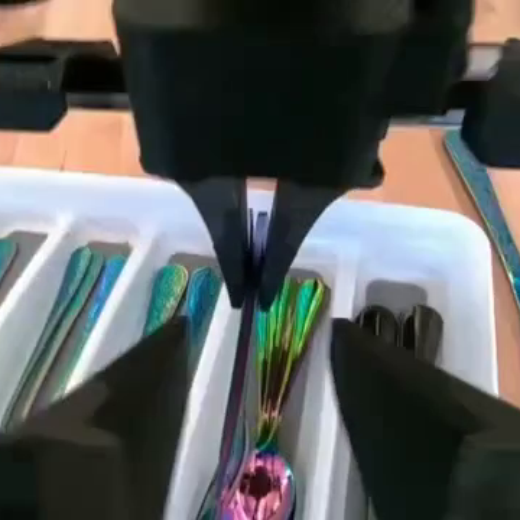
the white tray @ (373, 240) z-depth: 26.2 centimetres
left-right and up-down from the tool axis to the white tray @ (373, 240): 7.5 centimetres right, 2.7 centimetres down
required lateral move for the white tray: right
